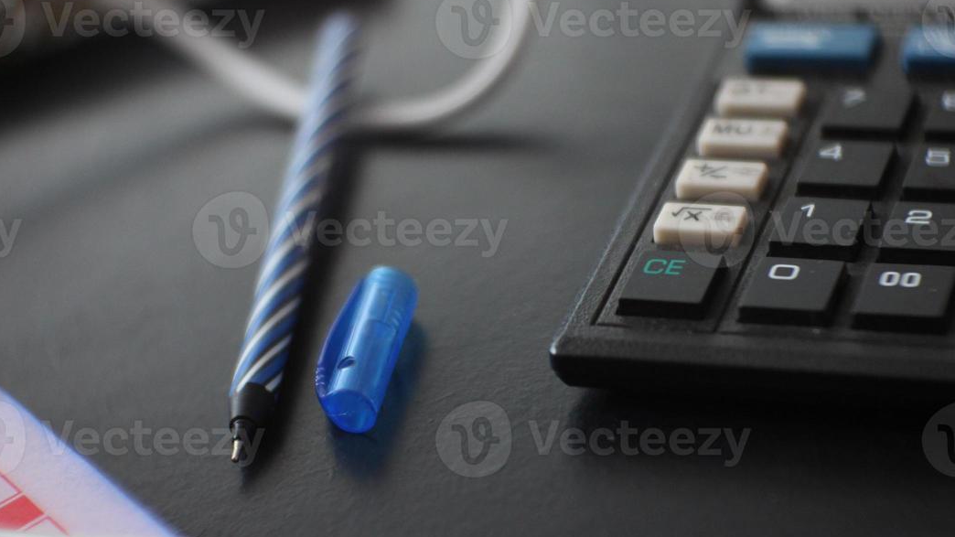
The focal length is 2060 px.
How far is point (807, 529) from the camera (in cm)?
32.0
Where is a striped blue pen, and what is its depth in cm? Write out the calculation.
Pixel: (294, 240)
Edges: (237, 461), (346, 18)
Apparent span = sqrt((346 - 237)**2 + (461 - 18)**2) = 456 px
Actual span ~ 8.6 cm
Depth = focal length * actual span / apparent span = 2060 * 8.6 / 456 = 38.9 cm
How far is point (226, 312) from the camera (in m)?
0.388
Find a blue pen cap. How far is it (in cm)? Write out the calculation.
Pixel: (365, 349)
Edges: (338, 426), (393, 268)
Apparent span = sqrt((393 - 338)**2 + (426 - 268)**2) = 167 px
Actual span ~ 2.9 cm
Depth = focal length * actual span / apparent span = 2060 * 2.9 / 167 = 35.8 cm
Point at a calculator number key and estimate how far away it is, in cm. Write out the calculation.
Pixel: (791, 292)
Edges: (737, 304), (843, 280)
Apparent span = sqrt((843 - 737)**2 + (304 - 280)**2) = 109 px
Actual span ~ 1.8 cm
Depth = focal length * actual span / apparent span = 2060 * 1.8 / 109 = 34.0 cm
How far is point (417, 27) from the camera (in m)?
0.485
